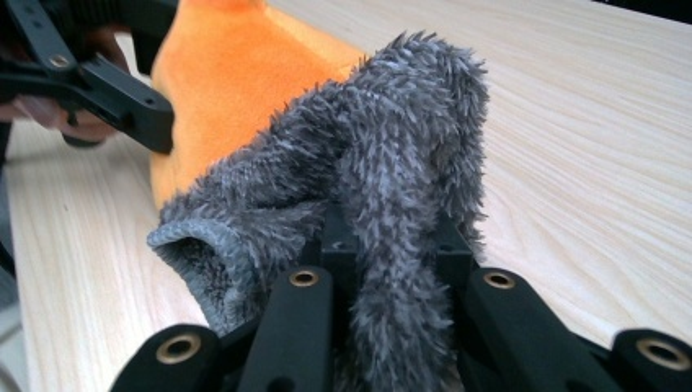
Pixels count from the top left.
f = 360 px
please estimate depth for the grey cloth at x=384, y=188
In millimetres, please. Roughly is fine. Say it as you would aloud. seventy-nine millimetres
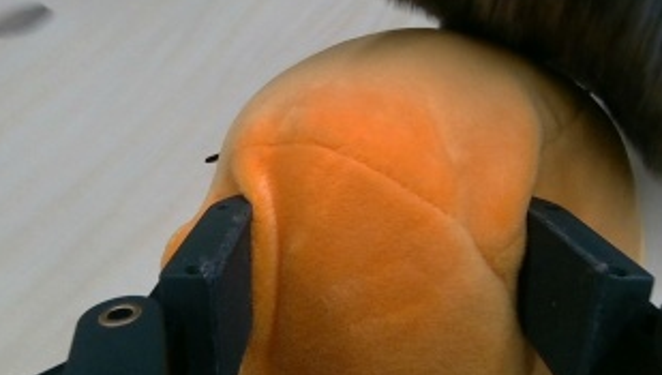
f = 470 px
please estimate depth for the orange plush at x=401, y=260
In millimetres, please. Roughly is fine. Say it as you would aloud. eighty-two millimetres
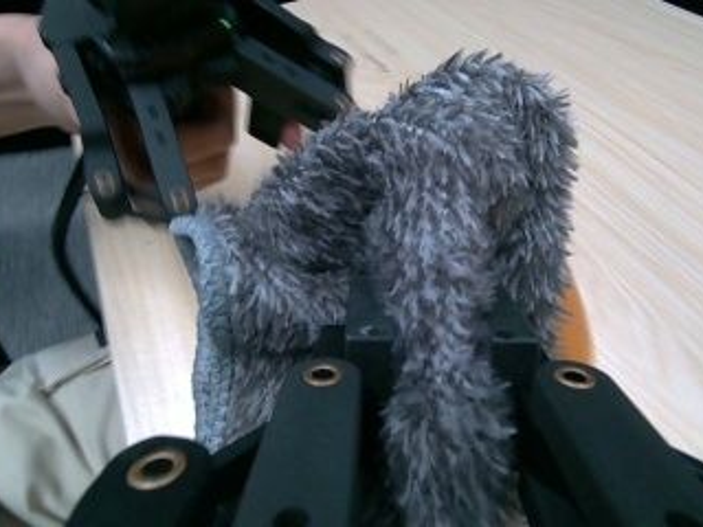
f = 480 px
please estimate depth for the cloth at x=425, y=273
In millimetres, please. Roughly is fine. Say it as you would aloud. seventy-nine millimetres
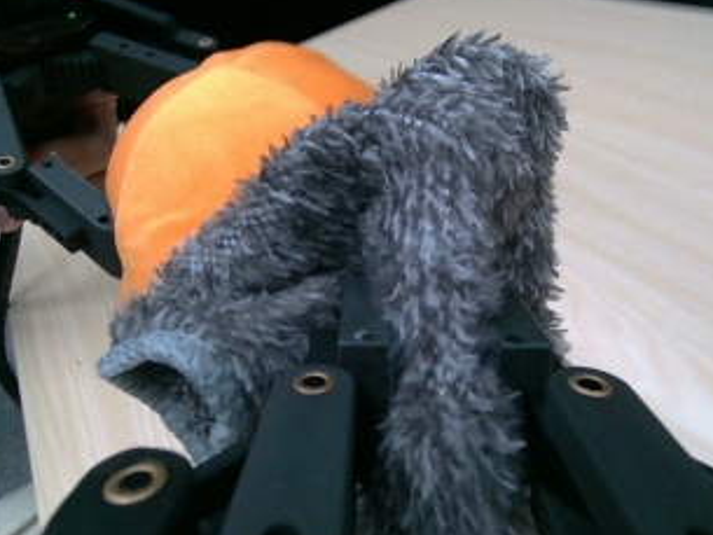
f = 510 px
please estimate depth for pixel x=211, y=489
In millimetres, please. Roughly is fine. Say it as you would aloud. sixty-four millimetres
